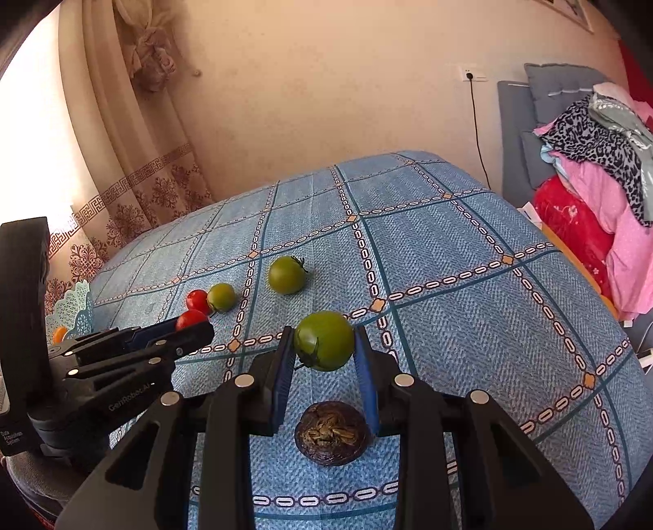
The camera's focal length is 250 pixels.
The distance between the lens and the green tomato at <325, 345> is 10.7 cm.
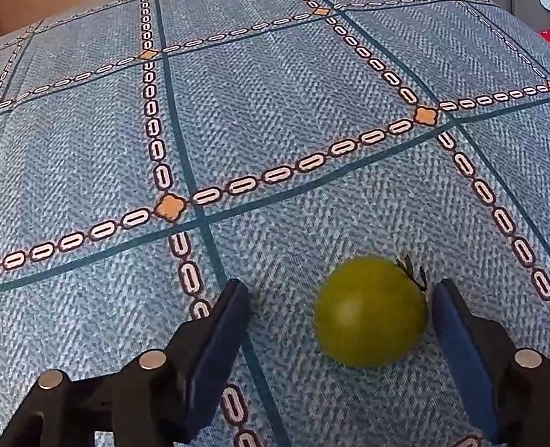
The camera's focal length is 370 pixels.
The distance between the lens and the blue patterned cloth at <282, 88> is 18.8 cm.
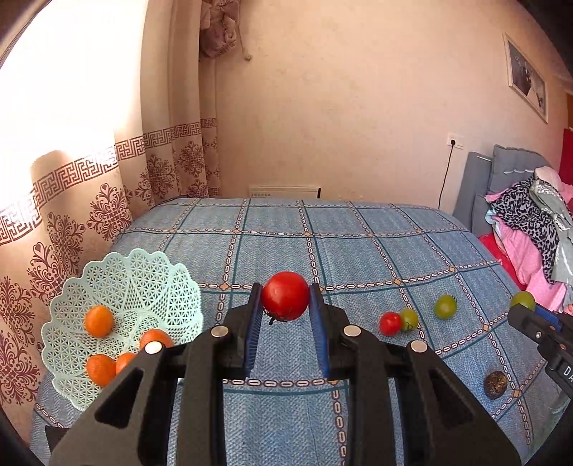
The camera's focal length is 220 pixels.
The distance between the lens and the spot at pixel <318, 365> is 20.2 cm.
